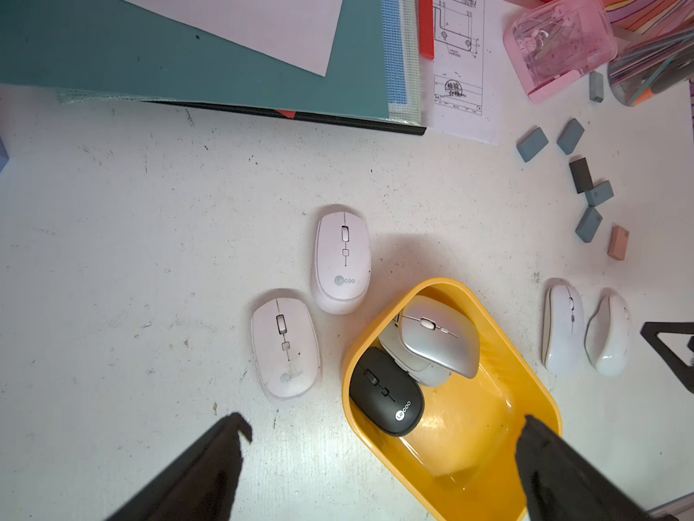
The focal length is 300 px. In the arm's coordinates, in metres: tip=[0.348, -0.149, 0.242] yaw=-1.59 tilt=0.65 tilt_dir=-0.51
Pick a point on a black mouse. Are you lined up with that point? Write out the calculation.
Black mouse: pixel (386, 391)
Spot straight below the gripper: (306, 342)
Offset right in the picture ≈ 0.080 m
Offset up in the picture ≈ -0.050 m
Picture right, in the arm's axes = (cos(yaw), sin(yaw)) = (cos(-1.59), sin(-1.59)) = (-0.019, -1.000)
Picture up, in the arm's axes = (-sin(yaw), cos(yaw)) = (1.000, -0.019)
Move = offset right × picture right + offset up × picture up = 0.080 × (-0.019, -1.000) + (-0.050) × (1.000, -0.019) = (-0.052, -0.079) m
Target = tip + move = (0.348, -0.149) + (-0.052, -0.079) = (0.296, -0.228) m
Distance to move = √((-0.052)² + (-0.079)²) = 0.095 m
Lined up (within 0.02 m)? 0.095 ≥ 0.02, so no
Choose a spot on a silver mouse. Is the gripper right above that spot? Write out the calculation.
Silver mouse: pixel (440, 336)
Spot straight below the gripper: (306, 342)
Offset right in the picture ≈ 0.127 m
Offset up in the picture ≈ 0.002 m
Picture right, in the arm's axes = (cos(yaw), sin(yaw)) = (cos(-1.59), sin(-1.59)) = (-0.019, -1.000)
Picture up, in the arm's axes = (-sin(yaw), cos(yaw)) = (1.000, -0.019)
Move = offset right × picture right + offset up × picture up = 0.127 × (-0.019, -1.000) + 0.002 × (1.000, -0.019) = (0.000, -0.127) m
Target = tip + move = (0.348, -0.149) + (0.000, -0.127) = (0.348, -0.276) m
Distance to move = √(0.000² + (-0.127)²) = 0.127 m
Lined up (within 0.02 m)? 0.127 ≥ 0.02, so no
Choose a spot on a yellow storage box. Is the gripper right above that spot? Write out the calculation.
Yellow storage box: pixel (472, 448)
Spot straight below the gripper: (306, 342)
Offset right in the picture ≈ 0.202 m
Offset up in the picture ≈ -0.131 m
Picture right, in the arm's axes = (cos(yaw), sin(yaw)) = (cos(-1.59), sin(-1.59)) = (-0.019, -1.000)
Picture up, in the arm's axes = (-sin(yaw), cos(yaw)) = (1.000, -0.019)
Move = offset right × picture right + offset up × picture up = 0.202 × (-0.019, -1.000) + (-0.131) × (1.000, -0.019) = (-0.135, -0.200) m
Target = tip + move = (0.348, -0.149) + (-0.135, -0.200) = (0.213, -0.349) m
Distance to move = √((-0.135)² + (-0.200)²) = 0.241 m
Lined up (within 0.02 m)? 0.241 ≥ 0.02, so no
